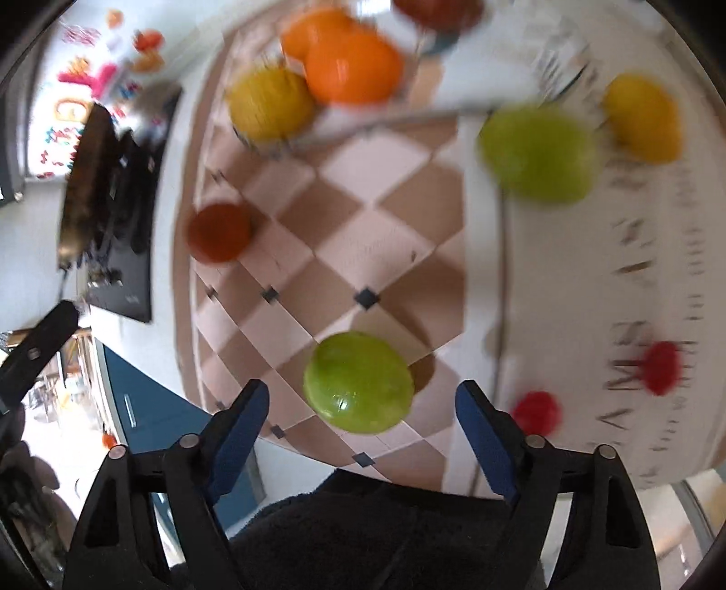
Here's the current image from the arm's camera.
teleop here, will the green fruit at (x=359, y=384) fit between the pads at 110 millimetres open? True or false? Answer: True
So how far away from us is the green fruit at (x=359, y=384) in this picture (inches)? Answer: 5.3
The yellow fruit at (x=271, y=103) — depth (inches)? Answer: 5.3
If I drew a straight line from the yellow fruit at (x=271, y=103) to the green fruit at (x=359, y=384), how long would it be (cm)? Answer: 17.4
